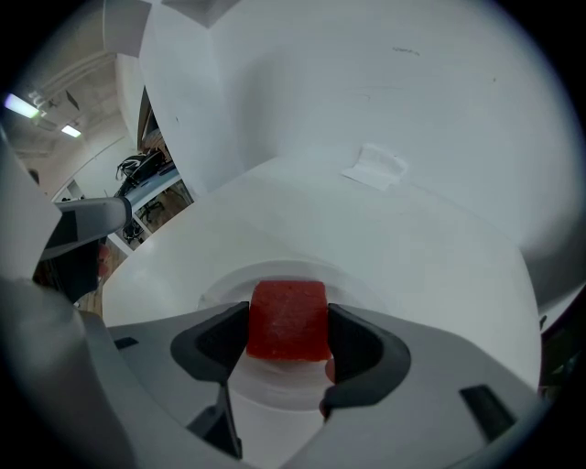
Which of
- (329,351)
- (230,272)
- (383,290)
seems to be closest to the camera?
(329,351)

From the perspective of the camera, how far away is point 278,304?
0.09 metres

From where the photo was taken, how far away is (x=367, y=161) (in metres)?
0.28

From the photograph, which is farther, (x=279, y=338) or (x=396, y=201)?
(x=396, y=201)

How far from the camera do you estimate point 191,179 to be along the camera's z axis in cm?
53.1

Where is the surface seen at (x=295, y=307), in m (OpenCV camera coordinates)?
(0.002, 0.050, 0.088)

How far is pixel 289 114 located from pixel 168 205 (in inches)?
93.18

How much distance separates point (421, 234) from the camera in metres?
0.17

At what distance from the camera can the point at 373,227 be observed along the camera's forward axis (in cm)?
19.0

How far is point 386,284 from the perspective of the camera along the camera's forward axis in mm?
134

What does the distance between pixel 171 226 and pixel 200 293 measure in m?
0.18

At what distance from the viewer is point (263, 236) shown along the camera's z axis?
196 mm

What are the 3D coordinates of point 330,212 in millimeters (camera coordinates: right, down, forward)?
(61, -35, 219)

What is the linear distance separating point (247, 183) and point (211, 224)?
0.471ft

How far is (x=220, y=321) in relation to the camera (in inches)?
2.35

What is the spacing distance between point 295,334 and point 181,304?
14.8 cm

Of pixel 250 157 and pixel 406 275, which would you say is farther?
pixel 250 157

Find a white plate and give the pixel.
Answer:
(229, 286)
